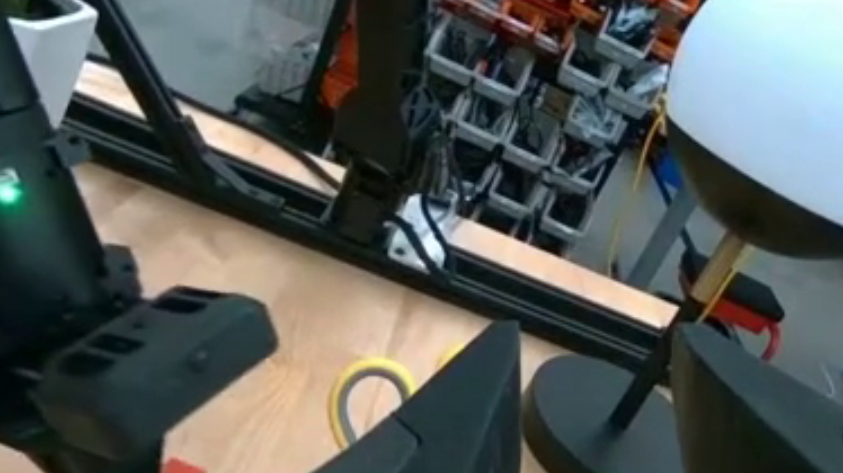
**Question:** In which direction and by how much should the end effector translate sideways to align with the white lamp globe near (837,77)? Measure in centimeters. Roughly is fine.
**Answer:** 16cm to the right

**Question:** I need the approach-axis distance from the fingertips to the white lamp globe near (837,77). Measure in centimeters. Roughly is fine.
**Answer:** 31cm

